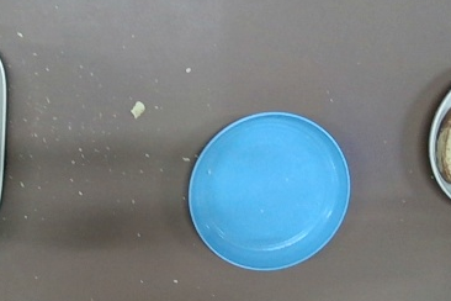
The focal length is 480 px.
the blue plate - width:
19.5 cm.
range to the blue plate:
59.4 cm.
